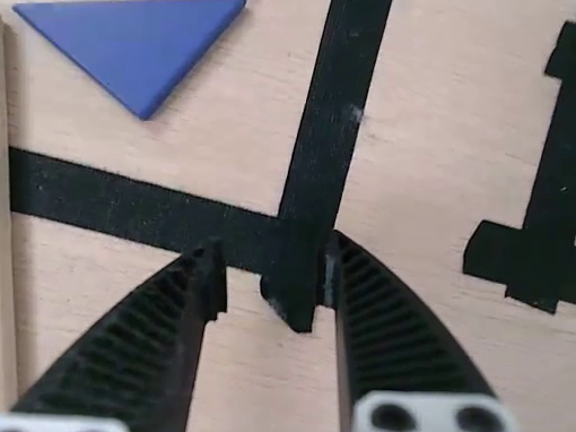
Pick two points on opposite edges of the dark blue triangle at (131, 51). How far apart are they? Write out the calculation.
Real span ~ 3.3 cm
Opposite edges: (129, 1), (134, 115)
Span in pixels = sqrt((134 - 129)**2 + (115 - 1)**2) = 114 px
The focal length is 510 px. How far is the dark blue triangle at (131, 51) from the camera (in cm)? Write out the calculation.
Depth = focal length * real span / span in pixels = 510 * 3.3 / 114 = 14.8 cm
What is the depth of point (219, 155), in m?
0.160
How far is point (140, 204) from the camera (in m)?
0.158
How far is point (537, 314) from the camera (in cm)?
17.0
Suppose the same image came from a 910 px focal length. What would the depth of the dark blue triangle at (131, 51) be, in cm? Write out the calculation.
Depth = focal length * real span / span in pixels = 910 * 3.3 / 114 = 26.3 cm
